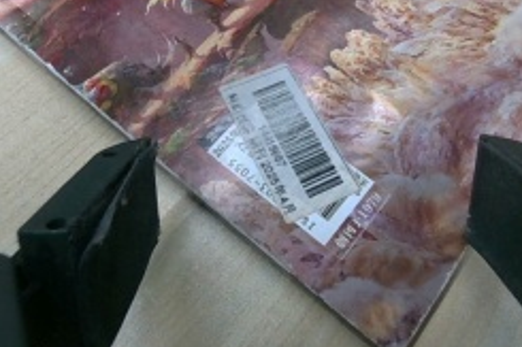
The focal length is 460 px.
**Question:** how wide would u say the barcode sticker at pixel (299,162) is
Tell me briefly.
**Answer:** The barcode sticker at pixel (299,162): about 1.8 cm.

